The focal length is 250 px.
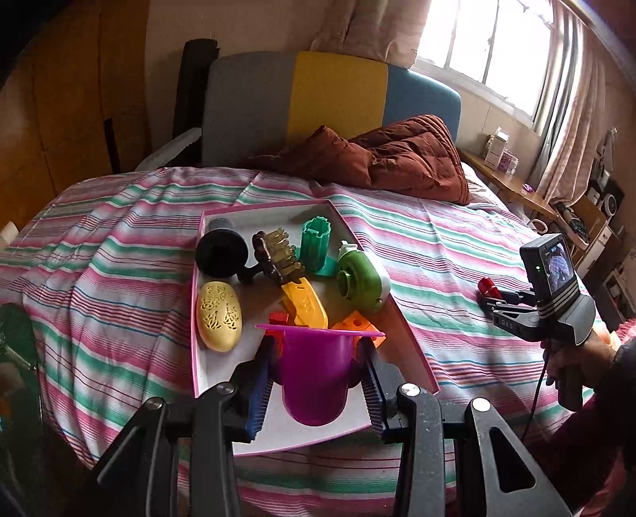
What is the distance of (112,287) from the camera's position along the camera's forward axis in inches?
9.45

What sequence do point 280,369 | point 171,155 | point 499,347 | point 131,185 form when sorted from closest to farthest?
point 280,369, point 499,347, point 131,185, point 171,155

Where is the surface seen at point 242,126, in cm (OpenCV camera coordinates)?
(-30.5, -63.2, 84.5)

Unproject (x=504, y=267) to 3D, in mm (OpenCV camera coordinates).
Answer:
(381, -22, 386)

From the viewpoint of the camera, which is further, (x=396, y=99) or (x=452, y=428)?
(x=396, y=99)

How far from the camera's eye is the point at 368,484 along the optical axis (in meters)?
0.142

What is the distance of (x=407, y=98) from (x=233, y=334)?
107.8 cm

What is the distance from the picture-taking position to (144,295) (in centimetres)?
24.1

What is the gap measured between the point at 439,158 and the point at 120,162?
1.357 meters

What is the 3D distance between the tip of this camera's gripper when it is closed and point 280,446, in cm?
10.5

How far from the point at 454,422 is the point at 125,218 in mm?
478

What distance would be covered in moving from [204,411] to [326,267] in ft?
0.772

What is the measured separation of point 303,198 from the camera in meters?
0.419

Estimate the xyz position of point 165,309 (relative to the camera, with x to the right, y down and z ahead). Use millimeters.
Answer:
(-167, 35, 233)

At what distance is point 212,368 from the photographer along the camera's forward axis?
194mm

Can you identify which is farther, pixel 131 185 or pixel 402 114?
pixel 402 114

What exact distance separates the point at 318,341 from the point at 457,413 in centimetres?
6.3

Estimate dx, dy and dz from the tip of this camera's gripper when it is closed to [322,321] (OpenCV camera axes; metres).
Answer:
(0.006, 0.003, 0.082)

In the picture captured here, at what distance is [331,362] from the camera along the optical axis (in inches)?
3.96

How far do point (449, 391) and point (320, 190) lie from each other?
0.391 metres

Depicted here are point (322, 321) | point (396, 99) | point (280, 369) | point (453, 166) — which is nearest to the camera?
point (280, 369)

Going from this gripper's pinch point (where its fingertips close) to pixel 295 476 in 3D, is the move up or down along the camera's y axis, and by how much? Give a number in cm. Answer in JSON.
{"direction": "down", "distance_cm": 11.9}

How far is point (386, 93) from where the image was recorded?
759mm

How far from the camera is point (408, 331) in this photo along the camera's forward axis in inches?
8.39

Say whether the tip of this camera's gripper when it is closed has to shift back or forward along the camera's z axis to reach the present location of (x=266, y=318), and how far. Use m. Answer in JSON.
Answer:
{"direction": "forward", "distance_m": 0.108}

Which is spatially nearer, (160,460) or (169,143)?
(160,460)

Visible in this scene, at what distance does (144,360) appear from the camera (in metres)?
0.187
